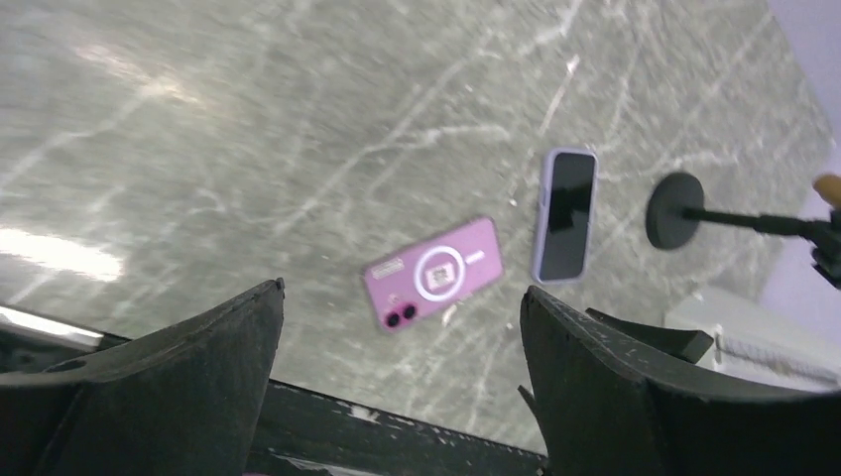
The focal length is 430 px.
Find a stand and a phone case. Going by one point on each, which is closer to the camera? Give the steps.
Stand: pixel (675, 213), depth ≈ 57.0 cm
Phone case: pixel (427, 277), depth ≈ 42.9 cm
Depths: 42.9 < 57.0
Closer to the camera: phone case
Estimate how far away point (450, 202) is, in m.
0.43
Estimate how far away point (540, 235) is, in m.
0.48
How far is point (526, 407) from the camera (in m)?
0.53
